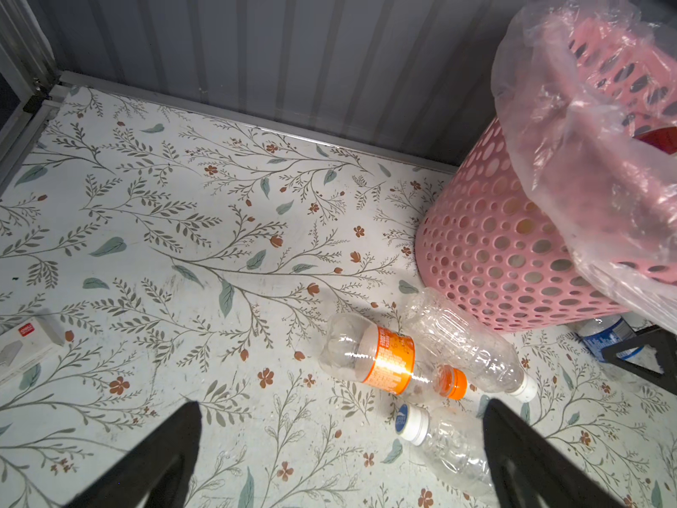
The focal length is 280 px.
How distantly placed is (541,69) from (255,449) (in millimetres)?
366

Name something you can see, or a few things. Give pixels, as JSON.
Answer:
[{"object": "clear orange-labelled bottle", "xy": [387, 360]}]

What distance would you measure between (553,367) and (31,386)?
1.910 ft

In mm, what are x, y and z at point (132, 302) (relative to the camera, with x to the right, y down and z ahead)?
(-207, 46, 288)

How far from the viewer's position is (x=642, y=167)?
0.498 ft

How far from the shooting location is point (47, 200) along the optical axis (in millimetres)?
306

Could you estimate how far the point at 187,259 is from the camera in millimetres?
322

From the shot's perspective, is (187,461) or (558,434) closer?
(187,461)

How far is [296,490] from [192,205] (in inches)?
12.07

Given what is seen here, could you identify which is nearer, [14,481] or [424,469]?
[14,481]

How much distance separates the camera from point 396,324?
0.360 metres

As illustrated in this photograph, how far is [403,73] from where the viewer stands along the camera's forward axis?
412 mm

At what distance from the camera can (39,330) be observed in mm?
245

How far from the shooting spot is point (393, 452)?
11.66 inches

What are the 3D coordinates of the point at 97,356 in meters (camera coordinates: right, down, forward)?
(-0.220, 0.087, 0.262)

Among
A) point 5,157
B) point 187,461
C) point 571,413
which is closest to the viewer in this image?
point 187,461

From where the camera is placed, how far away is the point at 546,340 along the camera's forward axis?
41.3cm

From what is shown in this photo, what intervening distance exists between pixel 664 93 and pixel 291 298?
44.4cm
